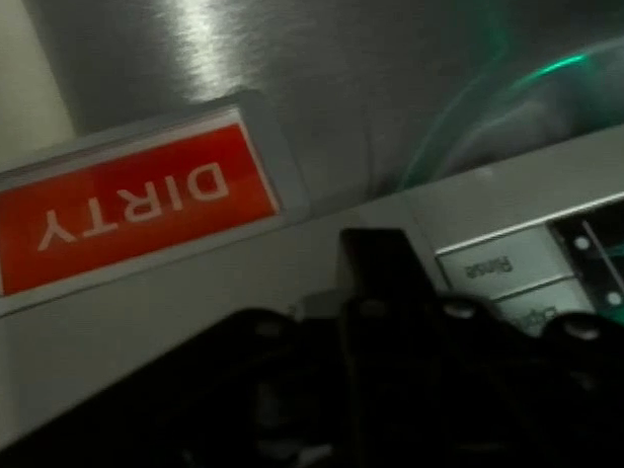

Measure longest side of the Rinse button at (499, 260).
2.8 cm
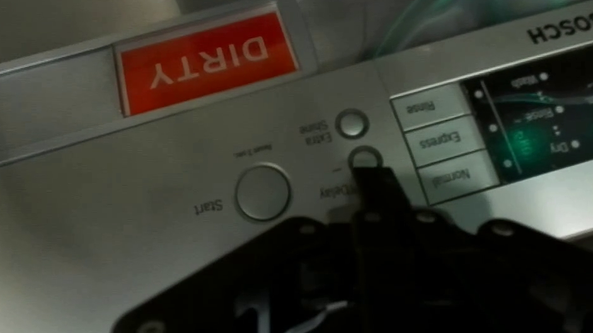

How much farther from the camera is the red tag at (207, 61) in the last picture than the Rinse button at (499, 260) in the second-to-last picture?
2.9 cm
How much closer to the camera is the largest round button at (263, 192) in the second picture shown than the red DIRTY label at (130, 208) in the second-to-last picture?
2.7 cm
